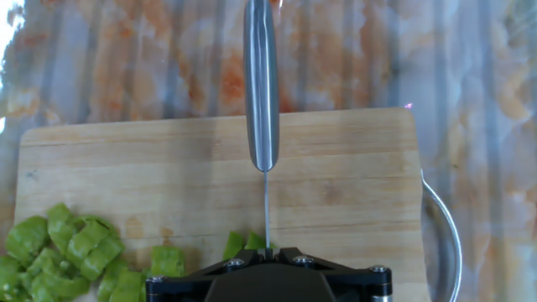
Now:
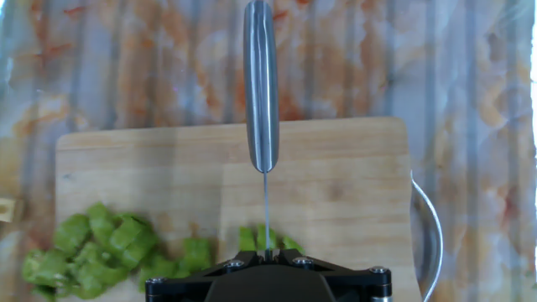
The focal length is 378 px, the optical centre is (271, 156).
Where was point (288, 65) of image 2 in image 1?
[279, 54]
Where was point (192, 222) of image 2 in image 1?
[165, 228]
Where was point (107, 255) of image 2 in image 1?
[66, 264]
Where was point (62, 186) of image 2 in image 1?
[23, 186]
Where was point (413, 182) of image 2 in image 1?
[424, 182]
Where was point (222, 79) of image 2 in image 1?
[207, 69]
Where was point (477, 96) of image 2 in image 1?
[495, 86]
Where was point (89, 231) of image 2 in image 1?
[47, 236]
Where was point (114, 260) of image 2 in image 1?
[73, 270]
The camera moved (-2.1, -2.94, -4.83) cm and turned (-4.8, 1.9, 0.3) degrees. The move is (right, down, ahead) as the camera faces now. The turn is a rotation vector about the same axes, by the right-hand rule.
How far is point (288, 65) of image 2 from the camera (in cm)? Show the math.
In image 1: (279, 54)
Lens distortion: small
Without the rotation = (279, 54) rotated by (4.8, -1.9, -0.3) degrees = (266, 19)
Shift in y = 19 − 65 = -46 px
Pixels from centre = 19 − 156 = -137 px
Depth = (focal length × move down − pixels from centre × move ahead) ÷ shift = (378 × (-2.94) − (-137) × (-4.83)) ÷ (-46) = (-1111.32 − 661.71) ÷ (-46) = -1773.03 ÷ (-46) = 38.5 cm
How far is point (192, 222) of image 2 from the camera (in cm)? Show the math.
In image 1: (165, 228)
Lens distortion: small
Without the rotation = (165, 228) rotated by (4.8, -1.9, -0.3) degrees = (153, 197)
Shift in x = 153 − 192 = -39 px
Pixels from centre = 153 − 271 = -118 px
Depth = (focal length × move right − pixels from centre × move ahead) ÷ shift = (378 × (-2.1) − (-118) × (-4.83)) ÷ (-39) = (-793.8 − 569.94) ÷ (-39) = -1363.74 ÷ (-39) = 35.0 cm
